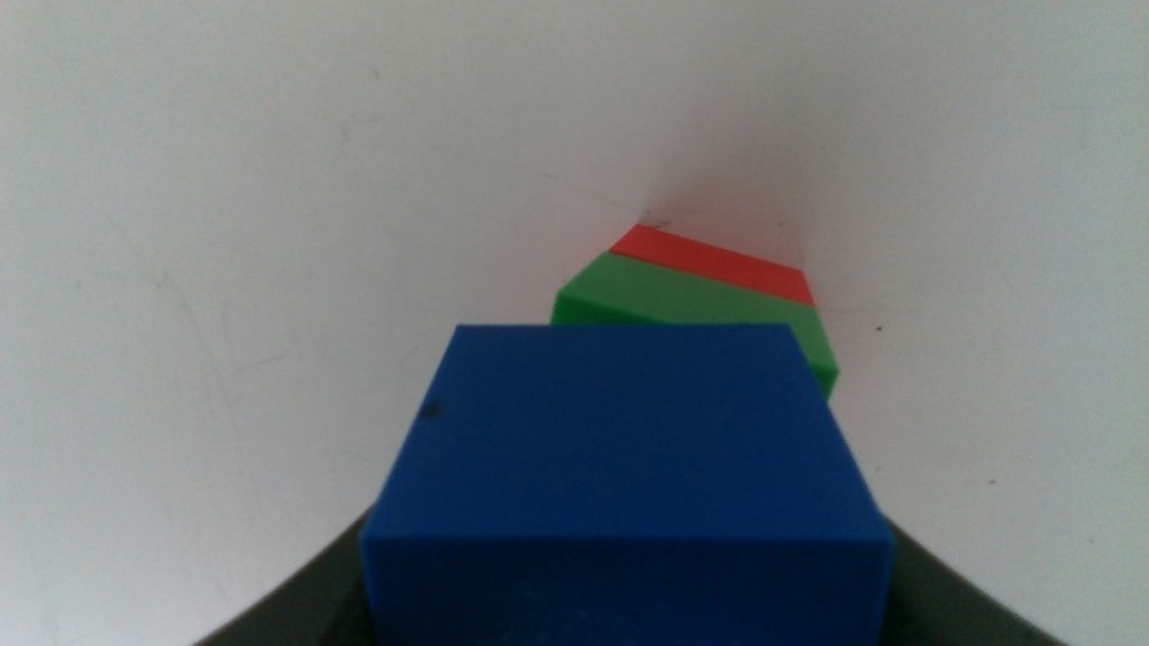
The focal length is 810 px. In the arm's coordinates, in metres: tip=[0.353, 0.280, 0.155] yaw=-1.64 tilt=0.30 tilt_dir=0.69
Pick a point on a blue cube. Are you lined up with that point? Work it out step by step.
Blue cube: at (629, 503)
Spot straight below the gripper: (612, 546)
Error right in the picture ~ 0.005 m
Error up in the picture ~ 0.013 m
Picture right, in the arm's axes = (cos(yaw), sin(yaw)) = (cos(-1.64), sin(-1.64)) = (-0.069, -0.998)
Picture up, in the arm's axes = (-sin(yaw), cos(yaw)) = (0.998, -0.069)
Move = error right * picture right + error up * picture up = 0.005 * (-0.069, -0.998) + 0.013 * (0.998, -0.069) = (0.013, -0.006) m
New position = tip + move = (0.353, 0.280) + (0.013, -0.006) = (0.366, 0.274) m
Distance to move = sqrt(0.013**2 + (-0.006)**2) = 0.014 m
Lined up (within 0.02 m)? 0.014 < 0.02, so yes
